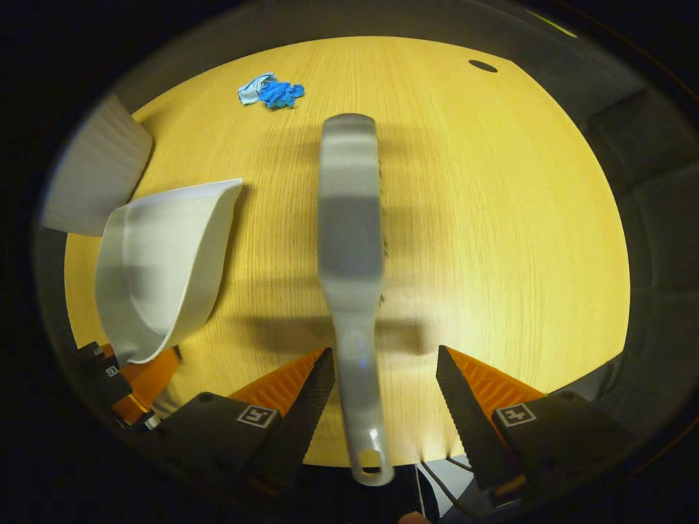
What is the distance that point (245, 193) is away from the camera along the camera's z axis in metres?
0.19

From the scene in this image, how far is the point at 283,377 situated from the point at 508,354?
0.586ft

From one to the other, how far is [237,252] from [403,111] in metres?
0.22

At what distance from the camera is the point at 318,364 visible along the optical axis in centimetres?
12.2

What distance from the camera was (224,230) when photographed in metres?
0.15

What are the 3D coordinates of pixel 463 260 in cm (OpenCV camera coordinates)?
(8.8, -0.2, 16.5)

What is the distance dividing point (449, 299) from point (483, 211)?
0.09 meters

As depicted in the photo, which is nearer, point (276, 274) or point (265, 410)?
point (265, 410)

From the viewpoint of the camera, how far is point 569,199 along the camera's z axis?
0.17m

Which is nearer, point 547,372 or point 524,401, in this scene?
point 524,401

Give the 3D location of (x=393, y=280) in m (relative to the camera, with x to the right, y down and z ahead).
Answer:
(0.032, 0.015, 0.167)

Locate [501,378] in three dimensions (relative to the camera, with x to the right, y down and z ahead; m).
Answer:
(0.073, 0.067, 0.084)

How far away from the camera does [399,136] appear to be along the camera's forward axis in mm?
185

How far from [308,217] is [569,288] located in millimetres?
259

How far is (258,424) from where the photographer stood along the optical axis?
60mm

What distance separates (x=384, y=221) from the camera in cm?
17.4

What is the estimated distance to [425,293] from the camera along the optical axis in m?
0.16

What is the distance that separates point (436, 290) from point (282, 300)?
0.12 m

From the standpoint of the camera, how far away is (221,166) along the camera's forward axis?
19.2 cm

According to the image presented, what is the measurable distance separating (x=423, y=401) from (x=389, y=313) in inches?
3.69

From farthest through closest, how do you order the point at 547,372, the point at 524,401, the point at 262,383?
the point at 547,372, the point at 262,383, the point at 524,401

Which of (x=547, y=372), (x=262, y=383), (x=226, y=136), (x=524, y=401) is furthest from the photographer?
(x=226, y=136)

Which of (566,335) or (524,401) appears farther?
(566,335)
